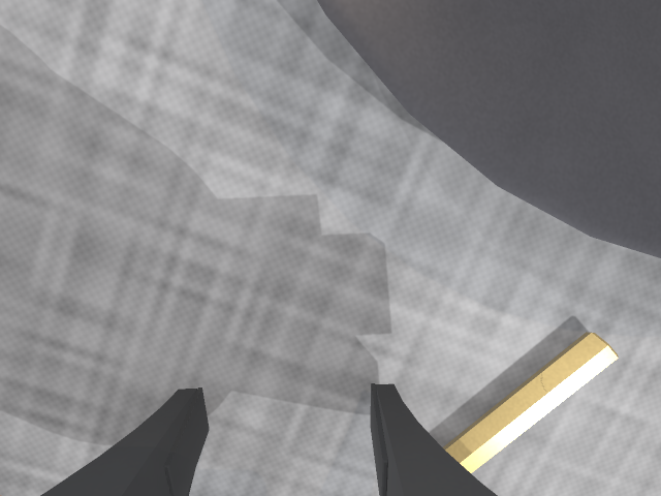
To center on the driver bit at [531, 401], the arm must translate right.
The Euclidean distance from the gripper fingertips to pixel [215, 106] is 2.5 in.
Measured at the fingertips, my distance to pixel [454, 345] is 1.6 in.
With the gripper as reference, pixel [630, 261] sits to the right.
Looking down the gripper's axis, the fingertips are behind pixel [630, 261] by 0.4 in.
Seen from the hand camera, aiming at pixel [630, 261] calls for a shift up.
